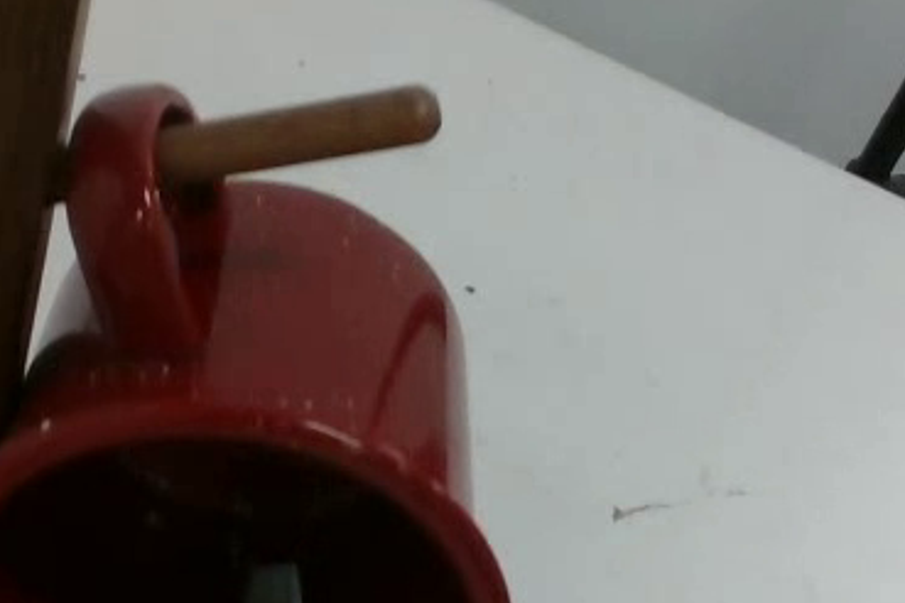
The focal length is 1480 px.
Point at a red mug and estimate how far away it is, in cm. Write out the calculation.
Location: (241, 400)
Opposite edges: (23, 396), (500, 571)
Span in pixels = √((500 - 23)² + (571 - 396)²) = 508 px
Actual span ≈ 8.2 cm
Depth = focal length · actual span / span in pixels = 1480 · 8.2 / 508 = 23.9 cm
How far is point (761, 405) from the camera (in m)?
0.479
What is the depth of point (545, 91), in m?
0.591
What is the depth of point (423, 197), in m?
0.513
